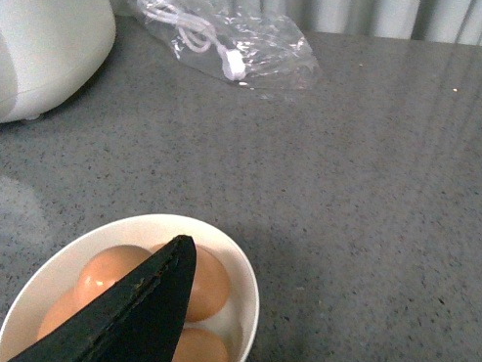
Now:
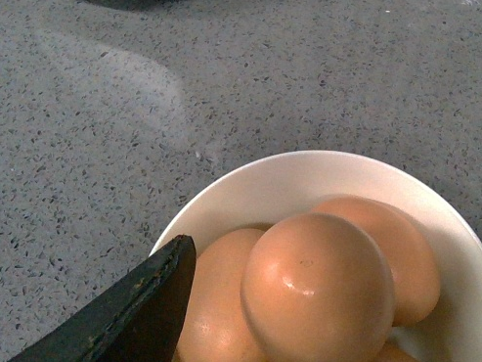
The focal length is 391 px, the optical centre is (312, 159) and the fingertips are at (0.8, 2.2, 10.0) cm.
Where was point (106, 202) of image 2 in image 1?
out of view
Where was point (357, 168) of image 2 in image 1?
[167, 223]
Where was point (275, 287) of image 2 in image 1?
[89, 289]
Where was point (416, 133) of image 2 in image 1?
[224, 195]
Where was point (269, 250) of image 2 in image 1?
[86, 272]
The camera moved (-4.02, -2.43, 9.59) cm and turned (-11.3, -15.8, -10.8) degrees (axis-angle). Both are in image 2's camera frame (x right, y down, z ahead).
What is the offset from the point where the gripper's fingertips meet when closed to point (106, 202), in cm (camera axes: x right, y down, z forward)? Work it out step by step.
Match in image 1: out of view, so can't triangulate
Depth by eye ≈ 19.1 cm
Right of the camera = (x - centre x) × depth / focal length = (106 - 312) × 19.1 / 391 = -10.1 cm
Down from the camera = (y - centre y) × depth / focal length = (202 - 159) × 19.1 / 391 = 2.1 cm
Offset = (right, down, depth) - fingertips = (-10.1, 2.1, 19.1) - (0.8, 2.2, 10.0) = (-10.9, -0.1, 9.1) cm
Between the fingers? no
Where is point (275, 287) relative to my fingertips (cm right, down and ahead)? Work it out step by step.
Match in image 1: (89, 289)
Lens distortion: small
Without the rotation = (89, 289) rotated by (11.3, 15.8, 10.8) degrees = (209, 170)
Disparity in y = 170 - 287 = -117 px
Pixels from centre = 170 - 159 = 11 px
Depth = (focal length × move down - pixels from centre × move ahead) / disparity = (391 × (-2.43) - 11 × 9.59) / (-117) = (-950.13 - 105.49) / (-117) = -1055.62 / (-117) = 9.0 cm
Right of the camera = (x - centre x) × depth / focal length = (275 - 312) × 9.0 / 391 = -0.9 cm
Down from the camera = (y - centre y) × depth / focal length = (287 - 159) × 9.0 / 391 = 2.9 cm
Offset = (right, down, depth) - fingertips = (-0.9, 2.9, 9.0) - (0.8, 2.2, 10.0) = (-1.7, 0.7, -1.0) cm
Between the fingers? yes
